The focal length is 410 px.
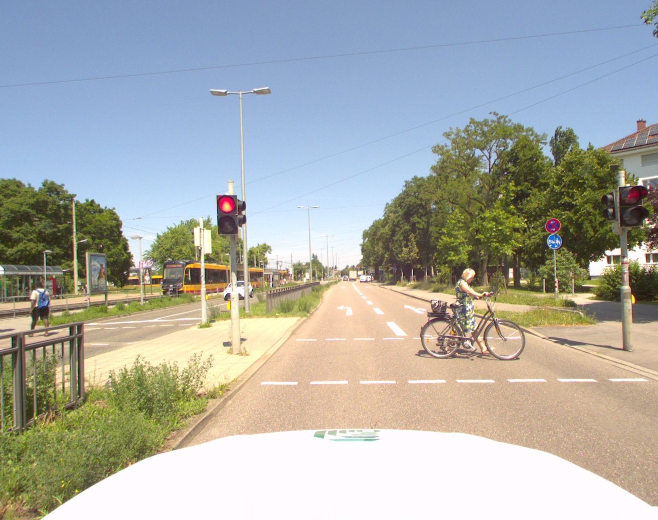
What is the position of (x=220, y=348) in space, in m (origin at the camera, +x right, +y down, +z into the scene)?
(-2.25, 1.82, 8.56)

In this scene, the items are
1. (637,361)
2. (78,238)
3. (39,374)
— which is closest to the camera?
(39,374)

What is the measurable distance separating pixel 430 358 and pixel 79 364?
5.41 m

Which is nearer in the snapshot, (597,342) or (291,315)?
(597,342)

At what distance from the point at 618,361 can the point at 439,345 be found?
2.98 metres

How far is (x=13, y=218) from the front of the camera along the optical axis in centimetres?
5496

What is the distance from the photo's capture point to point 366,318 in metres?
14.4

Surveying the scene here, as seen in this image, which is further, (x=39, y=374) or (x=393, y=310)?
(x=393, y=310)

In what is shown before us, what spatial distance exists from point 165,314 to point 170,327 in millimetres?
6808

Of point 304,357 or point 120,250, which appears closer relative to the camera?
point 304,357

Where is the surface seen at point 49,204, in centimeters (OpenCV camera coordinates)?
(-3579, -690, 5399)

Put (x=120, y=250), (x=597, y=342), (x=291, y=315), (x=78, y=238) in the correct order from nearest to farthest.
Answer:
1. (x=597, y=342)
2. (x=291, y=315)
3. (x=78, y=238)
4. (x=120, y=250)

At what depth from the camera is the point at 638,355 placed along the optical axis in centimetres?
702

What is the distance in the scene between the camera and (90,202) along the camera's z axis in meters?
74.7

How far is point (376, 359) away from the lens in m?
7.17

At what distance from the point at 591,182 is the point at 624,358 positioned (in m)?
24.3

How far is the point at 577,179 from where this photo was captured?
28728 mm

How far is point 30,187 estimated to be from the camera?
5804 centimetres

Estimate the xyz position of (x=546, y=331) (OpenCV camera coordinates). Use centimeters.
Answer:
(544, 177, 998)

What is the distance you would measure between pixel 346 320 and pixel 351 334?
319 centimetres

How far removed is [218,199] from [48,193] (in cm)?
5988

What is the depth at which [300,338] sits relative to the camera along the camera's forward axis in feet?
32.7

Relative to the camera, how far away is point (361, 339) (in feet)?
31.5
